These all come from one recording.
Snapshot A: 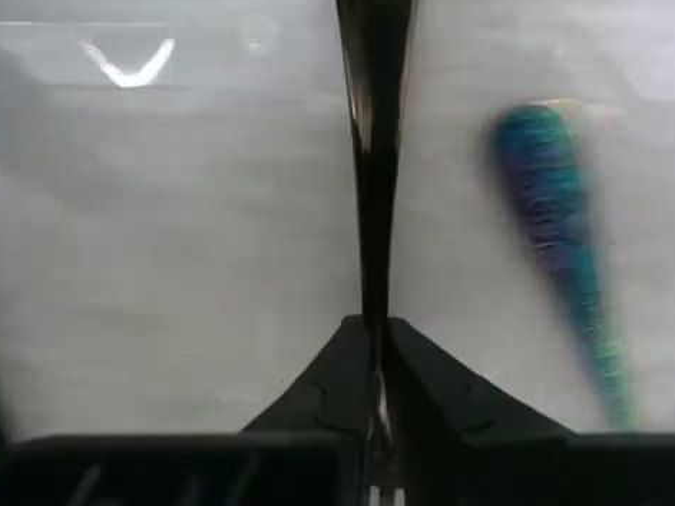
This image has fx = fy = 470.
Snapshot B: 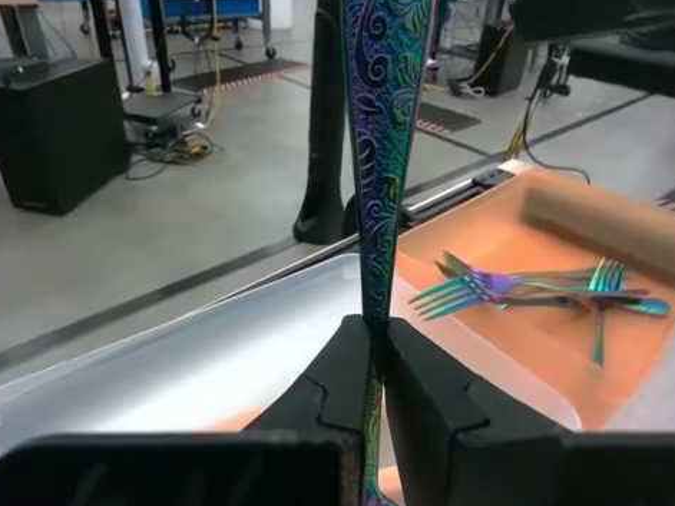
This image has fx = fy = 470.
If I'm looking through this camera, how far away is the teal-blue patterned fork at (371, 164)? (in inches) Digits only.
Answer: 3.6
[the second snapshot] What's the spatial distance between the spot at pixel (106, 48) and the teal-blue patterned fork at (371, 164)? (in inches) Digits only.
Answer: 129.3
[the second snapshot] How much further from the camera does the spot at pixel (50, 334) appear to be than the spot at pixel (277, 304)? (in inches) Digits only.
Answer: 45.6
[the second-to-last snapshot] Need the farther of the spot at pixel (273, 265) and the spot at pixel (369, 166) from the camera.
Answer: spot at pixel (273, 265)
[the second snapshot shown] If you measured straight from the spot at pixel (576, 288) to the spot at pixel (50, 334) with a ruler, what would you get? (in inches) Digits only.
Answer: 62.1
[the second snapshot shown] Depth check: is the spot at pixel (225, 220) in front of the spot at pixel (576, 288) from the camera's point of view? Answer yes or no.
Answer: no
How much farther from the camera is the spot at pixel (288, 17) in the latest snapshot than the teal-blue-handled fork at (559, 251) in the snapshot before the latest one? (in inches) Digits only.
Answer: 200.8
